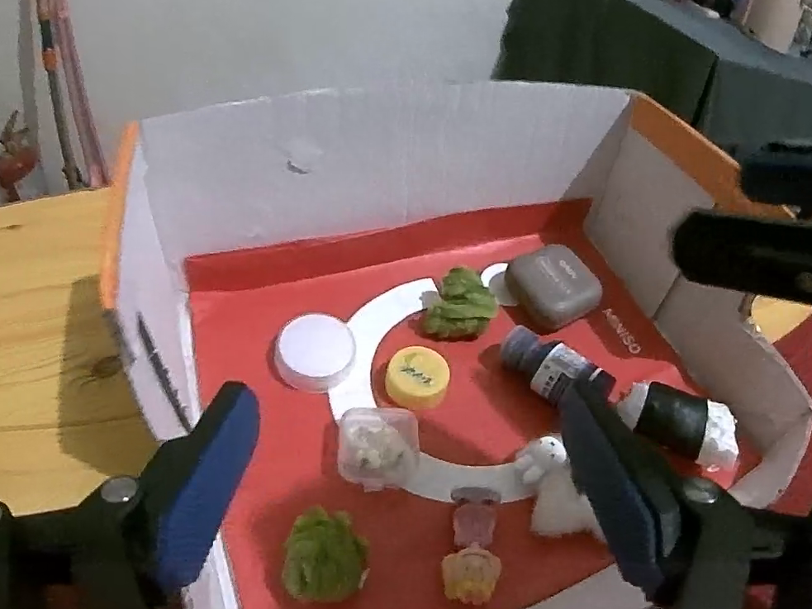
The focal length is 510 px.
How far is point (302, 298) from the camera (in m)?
0.271
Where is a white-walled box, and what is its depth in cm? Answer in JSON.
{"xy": [374, 145], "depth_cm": 24.9}
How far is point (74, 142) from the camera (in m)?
1.061
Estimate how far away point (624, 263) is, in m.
0.310
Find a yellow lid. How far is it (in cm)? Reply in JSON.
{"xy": [419, 375], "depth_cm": 23.2}
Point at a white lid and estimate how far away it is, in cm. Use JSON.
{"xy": [314, 350], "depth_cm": 23.5}
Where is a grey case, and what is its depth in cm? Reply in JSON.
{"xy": [553, 292], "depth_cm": 27.2}
